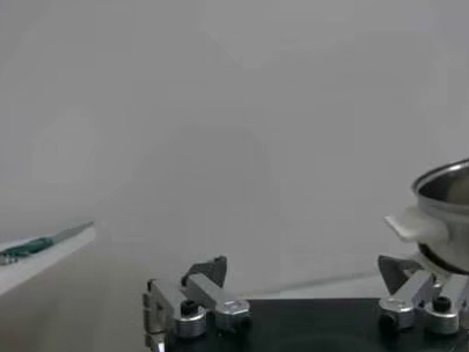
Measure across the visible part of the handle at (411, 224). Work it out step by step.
Physical size ≈ 6.0 cm
Edges: (387, 224), (444, 224)
Apparent size = 444 - 387 = 57 px
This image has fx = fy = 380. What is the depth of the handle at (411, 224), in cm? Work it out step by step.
Depth = focal length · physical size / apparent size = 380 · 6.0 / 57 = 40.0 cm
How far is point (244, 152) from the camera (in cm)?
69.1
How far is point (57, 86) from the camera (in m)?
0.649
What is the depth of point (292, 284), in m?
0.745
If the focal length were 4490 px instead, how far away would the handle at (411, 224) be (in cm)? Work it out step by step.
Depth = focal length · physical size / apparent size = 4490 · 6.0 / 57 = 472.6 cm
